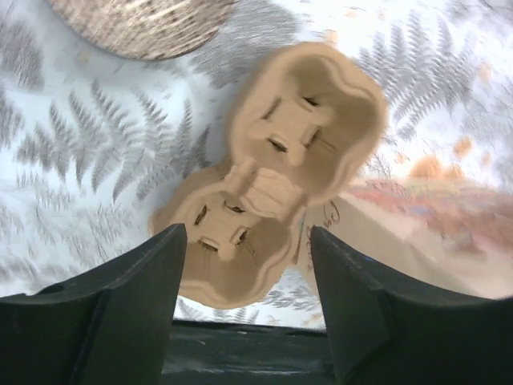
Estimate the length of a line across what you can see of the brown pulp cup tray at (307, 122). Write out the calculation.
True size ≈ 21.4 cm
Edge pixels: (182, 295), (349, 60)
Size in the image = sqrt((349 - 182)^2 + (295 - 60)^2) = 288 px
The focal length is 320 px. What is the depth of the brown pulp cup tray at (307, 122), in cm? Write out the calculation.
Depth = focal length * true size / size in the image = 320 * 21.4 / 288 = 23.8 cm
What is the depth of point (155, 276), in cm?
10.5
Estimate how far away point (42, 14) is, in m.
0.220
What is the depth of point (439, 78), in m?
0.318
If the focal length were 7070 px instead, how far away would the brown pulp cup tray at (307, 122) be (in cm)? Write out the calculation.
Depth = focal length * true size / size in the image = 7070 * 21.4 / 288 = 525.3 cm
